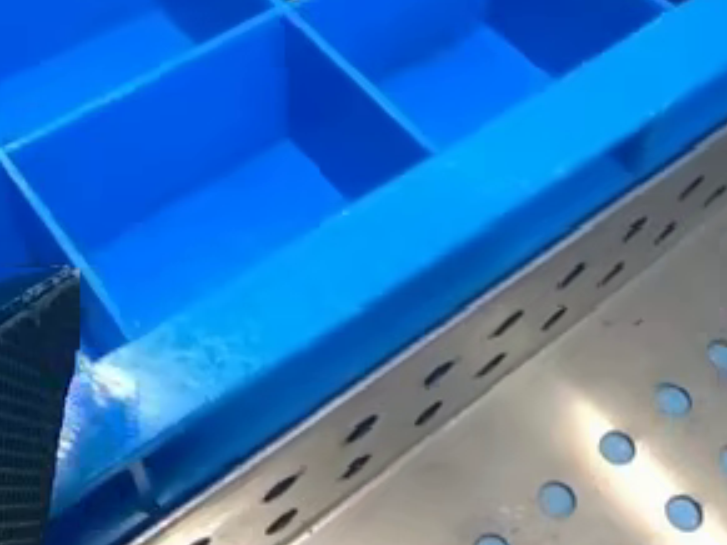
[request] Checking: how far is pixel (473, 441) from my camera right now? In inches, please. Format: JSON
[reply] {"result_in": 7.6}
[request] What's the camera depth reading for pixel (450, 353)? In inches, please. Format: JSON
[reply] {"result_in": 6.5}
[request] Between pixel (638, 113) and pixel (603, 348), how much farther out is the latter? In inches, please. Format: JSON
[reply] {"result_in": 2.2}
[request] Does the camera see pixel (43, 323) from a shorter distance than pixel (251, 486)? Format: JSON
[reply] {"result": true}
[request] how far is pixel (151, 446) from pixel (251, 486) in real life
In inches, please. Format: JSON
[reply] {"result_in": 1.3}
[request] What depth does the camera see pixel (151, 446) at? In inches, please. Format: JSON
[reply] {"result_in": 4.5}
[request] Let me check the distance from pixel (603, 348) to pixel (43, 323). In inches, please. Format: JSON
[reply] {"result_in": 5.5}
